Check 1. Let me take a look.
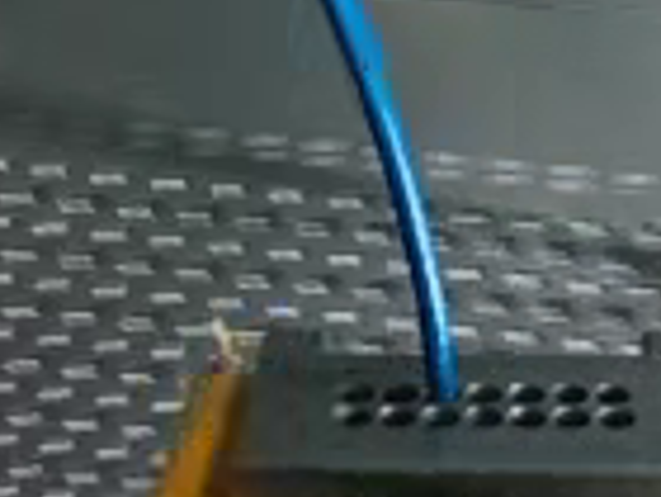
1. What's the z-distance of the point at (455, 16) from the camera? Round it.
0.44 m
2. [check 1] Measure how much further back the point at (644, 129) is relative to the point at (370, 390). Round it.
0.32 m
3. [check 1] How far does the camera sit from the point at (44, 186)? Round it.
0.49 m
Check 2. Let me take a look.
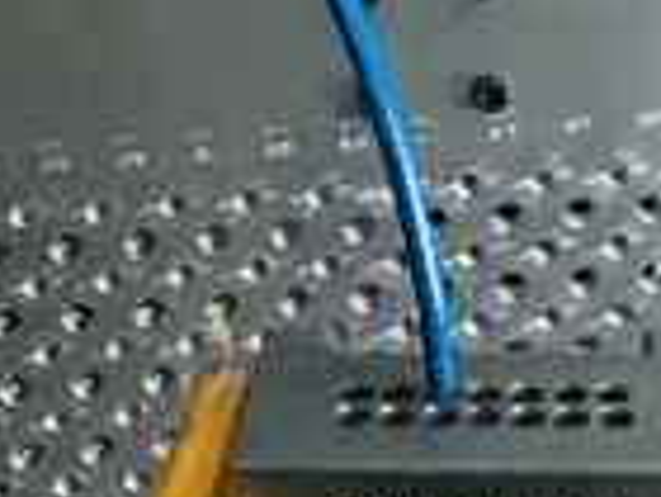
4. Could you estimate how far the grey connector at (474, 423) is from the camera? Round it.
0.12 m
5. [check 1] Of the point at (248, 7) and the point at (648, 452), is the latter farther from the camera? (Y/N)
N
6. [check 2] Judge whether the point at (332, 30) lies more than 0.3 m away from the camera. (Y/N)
Y
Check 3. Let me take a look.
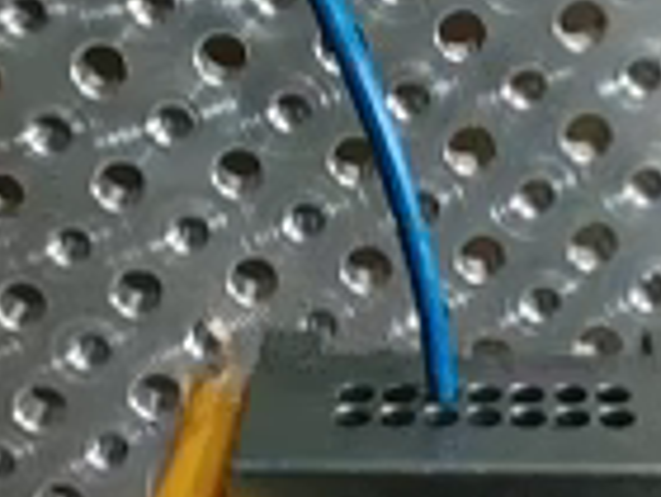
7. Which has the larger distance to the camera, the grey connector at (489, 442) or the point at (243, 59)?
The point at (243, 59)
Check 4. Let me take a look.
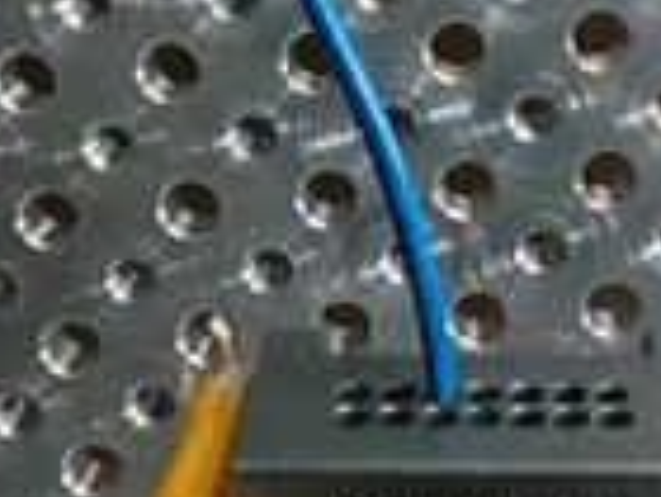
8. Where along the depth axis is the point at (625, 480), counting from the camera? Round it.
0.11 m
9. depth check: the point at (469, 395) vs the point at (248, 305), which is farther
The point at (248, 305)
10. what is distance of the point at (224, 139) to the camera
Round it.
0.20 m
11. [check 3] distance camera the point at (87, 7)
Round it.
0.23 m
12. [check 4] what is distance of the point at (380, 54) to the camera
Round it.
0.20 m
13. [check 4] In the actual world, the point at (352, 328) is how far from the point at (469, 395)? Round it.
0.09 m
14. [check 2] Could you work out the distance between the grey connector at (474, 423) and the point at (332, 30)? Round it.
0.26 m
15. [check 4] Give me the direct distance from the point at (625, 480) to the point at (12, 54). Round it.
0.12 m
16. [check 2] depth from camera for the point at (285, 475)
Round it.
0.12 m
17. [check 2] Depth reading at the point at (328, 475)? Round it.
0.11 m
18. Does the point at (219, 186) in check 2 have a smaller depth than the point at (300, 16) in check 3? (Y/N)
N
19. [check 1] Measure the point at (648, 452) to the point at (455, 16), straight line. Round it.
0.34 m
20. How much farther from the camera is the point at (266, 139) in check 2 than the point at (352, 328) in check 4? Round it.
0.17 m
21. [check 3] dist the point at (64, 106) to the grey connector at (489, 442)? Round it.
0.14 m
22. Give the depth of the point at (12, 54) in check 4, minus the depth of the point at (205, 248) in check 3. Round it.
-0.05 m
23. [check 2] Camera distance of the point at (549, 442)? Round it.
0.11 m
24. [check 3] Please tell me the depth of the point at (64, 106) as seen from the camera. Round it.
0.24 m
